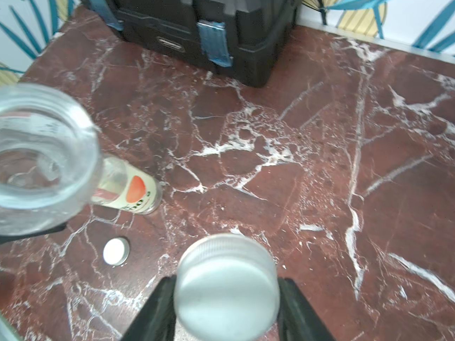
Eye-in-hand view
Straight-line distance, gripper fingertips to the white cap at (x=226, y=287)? 11 mm
